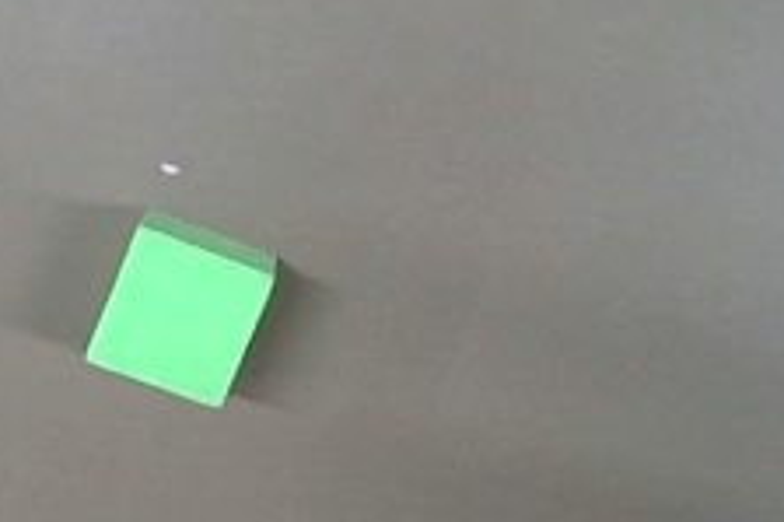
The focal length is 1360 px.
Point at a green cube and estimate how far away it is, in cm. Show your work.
Location: (187, 299)
Opposite edges: (118, 284), (251, 337)
Size in the image = √((251 − 118)² + (337 − 284)²) = 143 px
Real size ≈ 5.8 cm
Distance from the camera = focal length × real size / size in the image = 1360 × 5.8 / 143 = 55.2 cm
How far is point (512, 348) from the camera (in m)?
0.606
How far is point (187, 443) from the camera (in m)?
0.616
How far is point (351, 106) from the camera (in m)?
0.603
